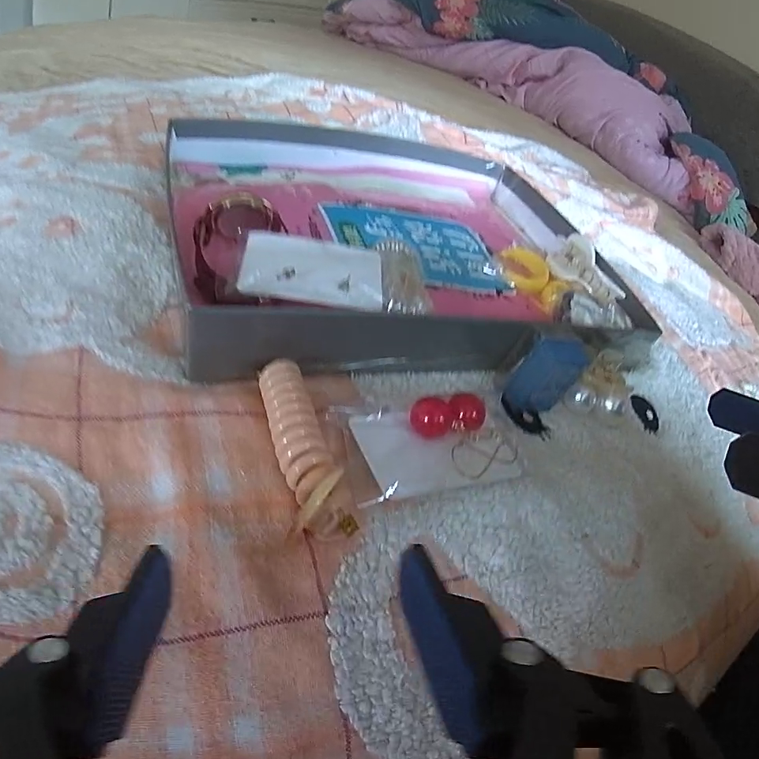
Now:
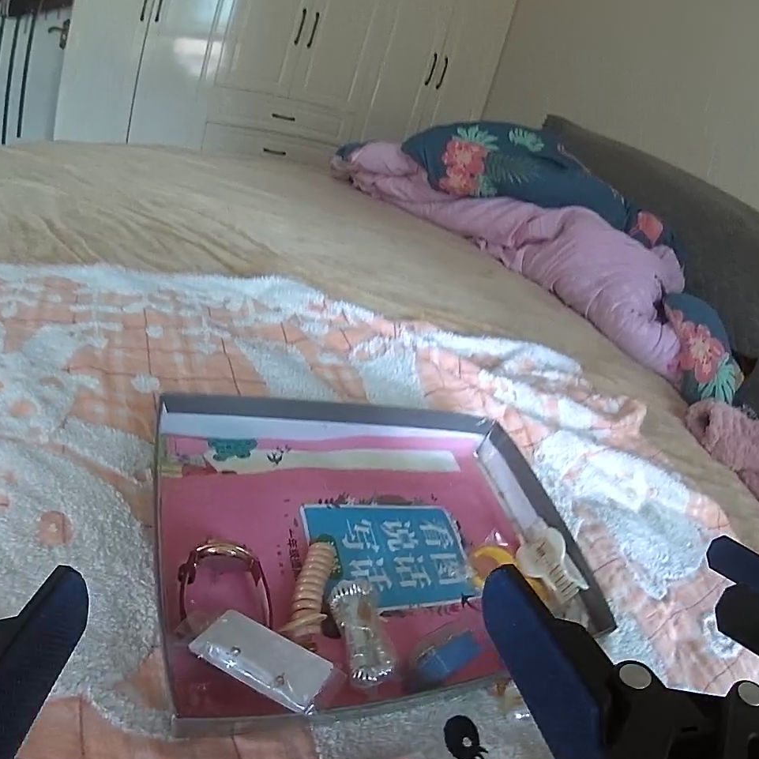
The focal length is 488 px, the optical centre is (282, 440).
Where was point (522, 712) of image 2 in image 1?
[582, 395]
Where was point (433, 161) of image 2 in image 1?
[426, 6]
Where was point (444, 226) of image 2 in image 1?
[442, 68]
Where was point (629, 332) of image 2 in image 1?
[636, 161]
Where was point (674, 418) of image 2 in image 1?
[687, 235]
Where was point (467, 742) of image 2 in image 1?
[527, 417]
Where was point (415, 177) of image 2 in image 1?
[409, 24]
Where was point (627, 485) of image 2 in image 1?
[646, 259]
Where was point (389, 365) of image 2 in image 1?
[395, 130]
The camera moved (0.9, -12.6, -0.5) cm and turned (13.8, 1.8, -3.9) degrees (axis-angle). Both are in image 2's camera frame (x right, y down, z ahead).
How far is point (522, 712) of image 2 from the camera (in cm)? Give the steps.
Match in image 1: (582, 395)
Lens distortion: too large to triangulate
Estimated depth ≈ 24.8 cm
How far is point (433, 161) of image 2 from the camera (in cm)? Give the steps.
Match in image 1: (426, 6)
Lens distortion: too large to triangulate
Estimated depth ≈ 117.2 cm
